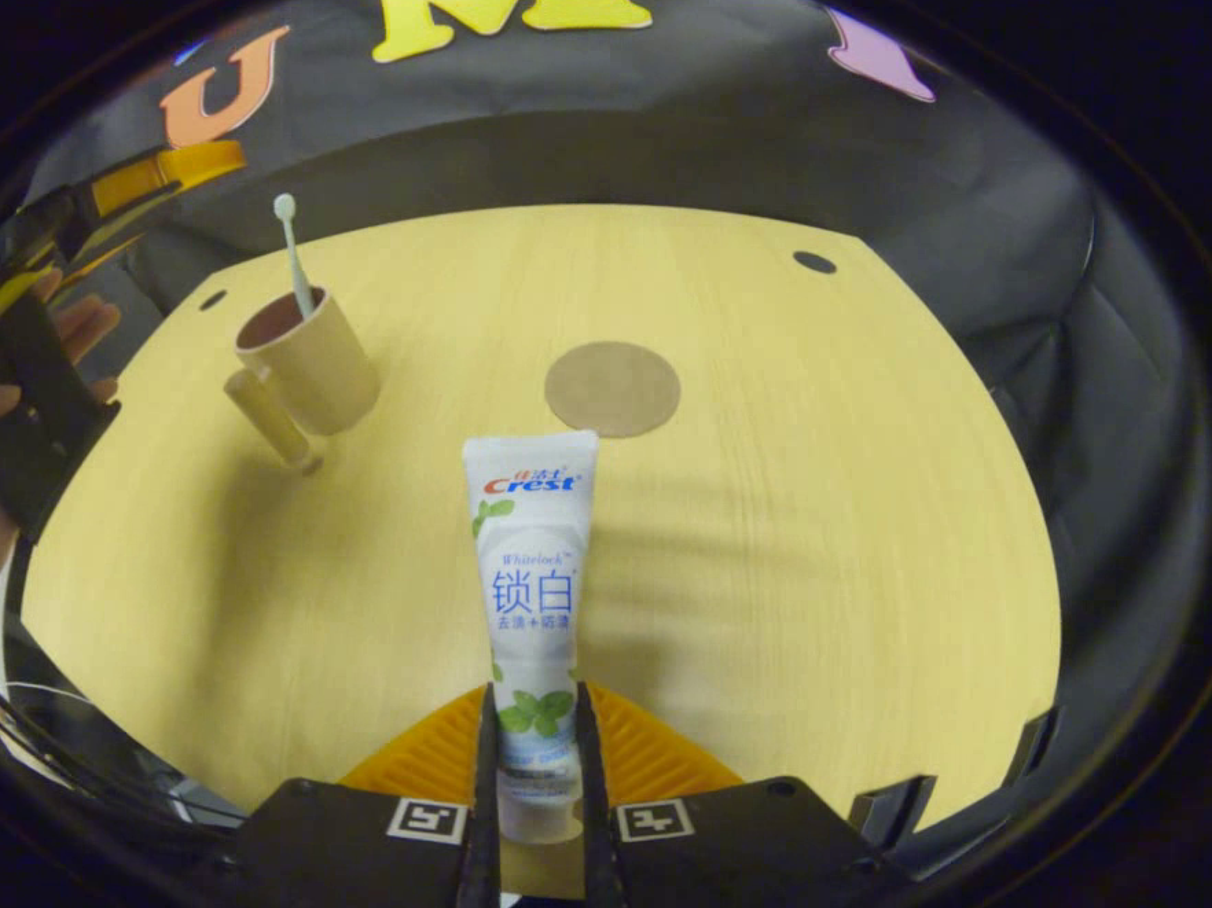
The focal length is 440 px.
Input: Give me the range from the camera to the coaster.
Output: 301 mm
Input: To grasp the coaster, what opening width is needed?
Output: 94 mm
